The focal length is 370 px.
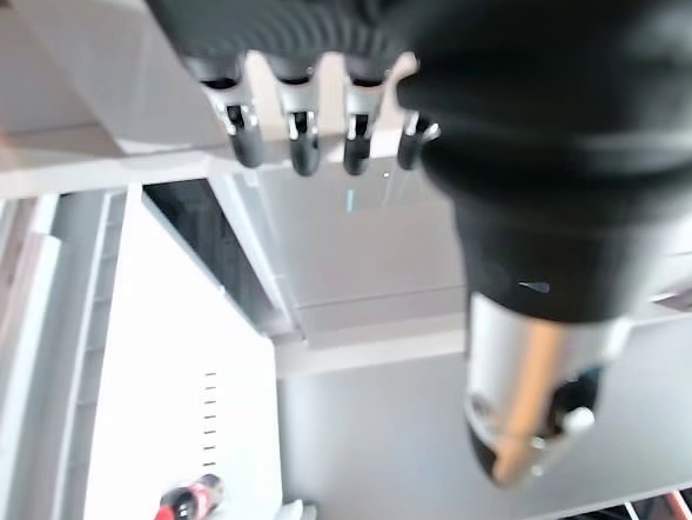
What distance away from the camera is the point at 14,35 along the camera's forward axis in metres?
0.132

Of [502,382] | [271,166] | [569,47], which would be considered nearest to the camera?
[569,47]

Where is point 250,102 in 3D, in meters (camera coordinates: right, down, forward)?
(-0.034, -0.056, 0.135)

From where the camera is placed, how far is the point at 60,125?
6.14 inches

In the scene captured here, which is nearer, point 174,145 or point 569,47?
point 569,47

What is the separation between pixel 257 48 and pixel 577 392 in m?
0.110

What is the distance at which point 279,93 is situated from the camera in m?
0.138

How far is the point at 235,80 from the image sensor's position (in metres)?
0.117

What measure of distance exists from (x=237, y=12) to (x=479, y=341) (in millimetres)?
90

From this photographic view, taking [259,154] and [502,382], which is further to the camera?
[259,154]

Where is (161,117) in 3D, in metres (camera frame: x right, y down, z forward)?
(-0.073, -0.056, 0.149)

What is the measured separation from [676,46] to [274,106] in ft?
0.487

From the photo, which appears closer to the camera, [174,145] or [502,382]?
[502,382]

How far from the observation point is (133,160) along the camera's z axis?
158 millimetres

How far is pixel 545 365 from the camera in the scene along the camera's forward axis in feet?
0.275

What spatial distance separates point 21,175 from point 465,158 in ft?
0.595

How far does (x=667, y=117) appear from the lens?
49 mm

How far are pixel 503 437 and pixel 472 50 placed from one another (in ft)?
0.348

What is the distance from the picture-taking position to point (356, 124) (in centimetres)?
14.7

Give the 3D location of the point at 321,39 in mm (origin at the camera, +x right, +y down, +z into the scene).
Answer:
(-5, -46, 79)

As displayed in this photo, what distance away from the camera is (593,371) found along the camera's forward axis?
3.28 inches

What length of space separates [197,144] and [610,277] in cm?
15.5

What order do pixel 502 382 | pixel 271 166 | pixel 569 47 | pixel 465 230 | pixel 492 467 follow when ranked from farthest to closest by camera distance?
pixel 271 166 → pixel 492 467 → pixel 502 382 → pixel 465 230 → pixel 569 47
